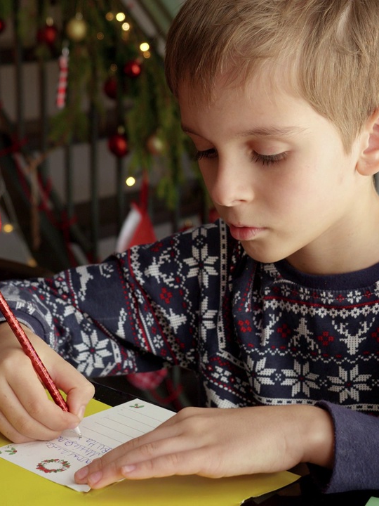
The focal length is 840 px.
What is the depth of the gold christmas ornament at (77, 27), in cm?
236.3
